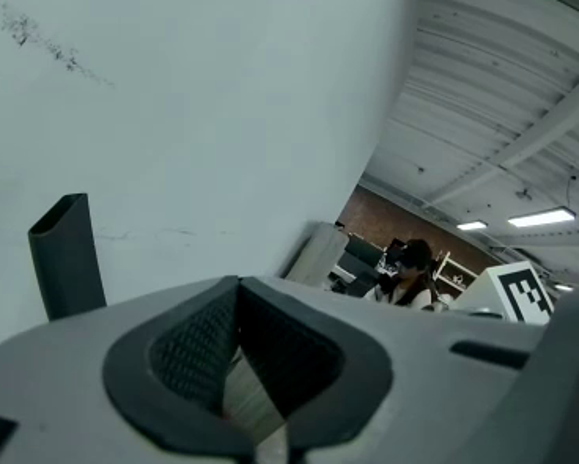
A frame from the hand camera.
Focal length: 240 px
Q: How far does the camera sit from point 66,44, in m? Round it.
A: I'd estimate 0.08 m.
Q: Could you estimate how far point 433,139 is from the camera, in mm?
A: 2971 mm, roughly.
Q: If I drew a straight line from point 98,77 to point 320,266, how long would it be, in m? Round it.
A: Best guess: 0.97 m.
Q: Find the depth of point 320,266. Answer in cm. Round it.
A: 101 cm.
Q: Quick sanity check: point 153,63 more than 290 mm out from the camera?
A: No.
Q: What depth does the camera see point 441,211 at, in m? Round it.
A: It's about 5.36 m away.
